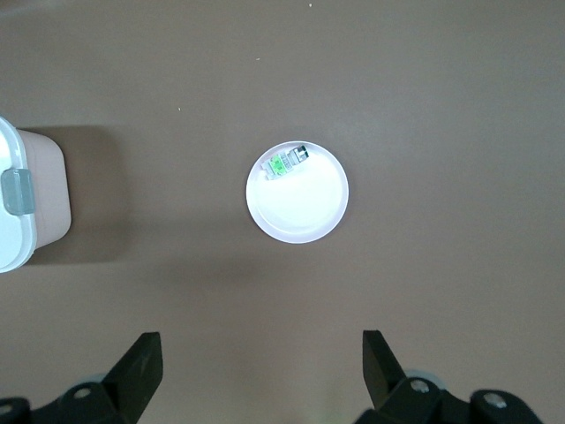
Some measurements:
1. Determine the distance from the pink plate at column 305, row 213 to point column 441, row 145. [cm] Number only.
27.8
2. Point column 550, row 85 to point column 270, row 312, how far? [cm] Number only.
65.5
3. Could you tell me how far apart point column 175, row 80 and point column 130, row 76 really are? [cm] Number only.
8.2
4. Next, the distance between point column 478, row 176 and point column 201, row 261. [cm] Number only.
54.0
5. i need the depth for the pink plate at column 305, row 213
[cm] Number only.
63.6
